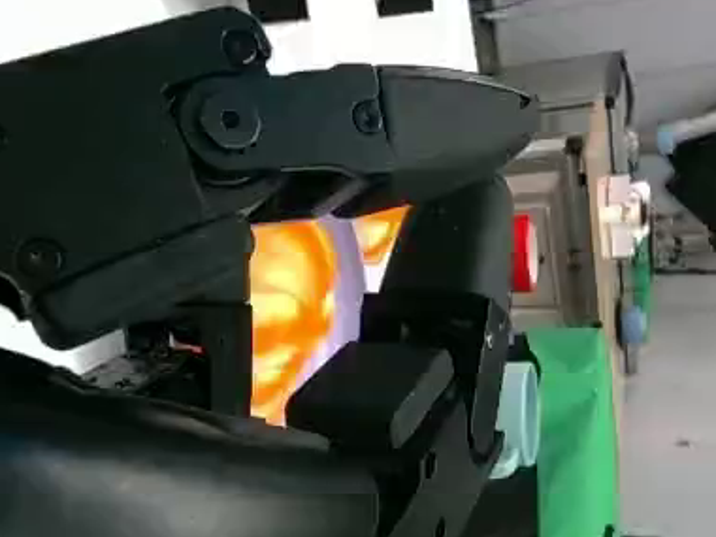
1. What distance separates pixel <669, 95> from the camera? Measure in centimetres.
293.1
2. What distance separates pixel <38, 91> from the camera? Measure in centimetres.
7.1
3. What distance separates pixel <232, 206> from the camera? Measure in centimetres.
8.1
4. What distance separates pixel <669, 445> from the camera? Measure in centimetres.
244.0
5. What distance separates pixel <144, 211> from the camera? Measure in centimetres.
7.5
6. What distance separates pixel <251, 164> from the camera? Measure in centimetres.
8.1
